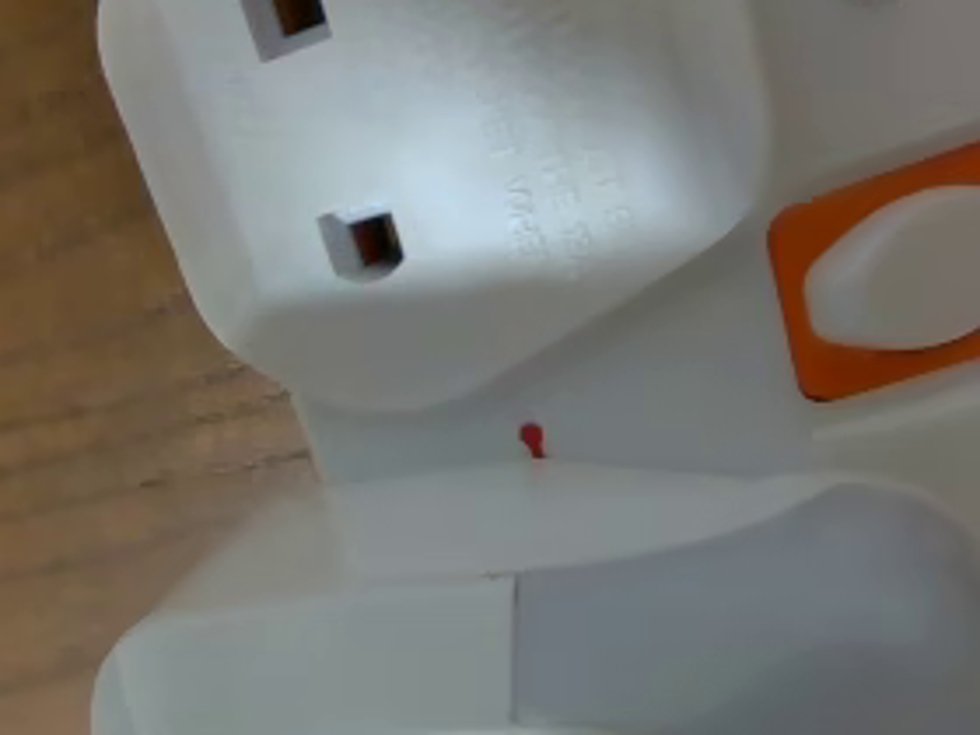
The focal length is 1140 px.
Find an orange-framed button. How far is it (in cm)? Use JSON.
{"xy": [936, 253], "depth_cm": 8.2}
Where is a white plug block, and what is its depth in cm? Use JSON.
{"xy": [649, 673], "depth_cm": 6.9}
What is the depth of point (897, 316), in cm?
8.4
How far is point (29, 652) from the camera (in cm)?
16.6
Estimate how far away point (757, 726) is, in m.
0.066
